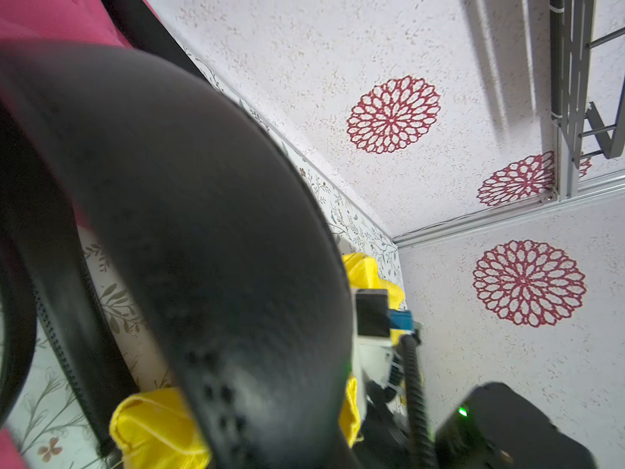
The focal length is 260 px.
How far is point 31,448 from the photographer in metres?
0.147

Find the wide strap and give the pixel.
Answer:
[192,244]

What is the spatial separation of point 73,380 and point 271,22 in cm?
44.8

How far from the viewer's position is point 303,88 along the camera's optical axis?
1.501 ft

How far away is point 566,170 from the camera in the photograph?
627 mm

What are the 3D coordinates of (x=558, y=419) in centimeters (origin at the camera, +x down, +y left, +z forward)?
(36.6, -51.5, 62.0)

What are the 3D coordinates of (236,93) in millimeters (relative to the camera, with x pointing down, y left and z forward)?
(-219, 128, 420)

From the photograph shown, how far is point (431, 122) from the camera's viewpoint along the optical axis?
21.12 inches

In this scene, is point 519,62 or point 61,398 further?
point 519,62

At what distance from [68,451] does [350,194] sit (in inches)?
25.09

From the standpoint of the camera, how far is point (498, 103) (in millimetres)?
510

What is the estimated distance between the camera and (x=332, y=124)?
523 millimetres

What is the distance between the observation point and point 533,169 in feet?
2.164

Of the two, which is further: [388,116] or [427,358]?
[427,358]

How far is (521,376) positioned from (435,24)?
0.726 meters

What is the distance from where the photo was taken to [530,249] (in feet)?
2.450

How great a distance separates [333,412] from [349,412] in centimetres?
8.4

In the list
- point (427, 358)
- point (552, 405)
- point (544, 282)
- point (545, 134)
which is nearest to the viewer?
point (545, 134)
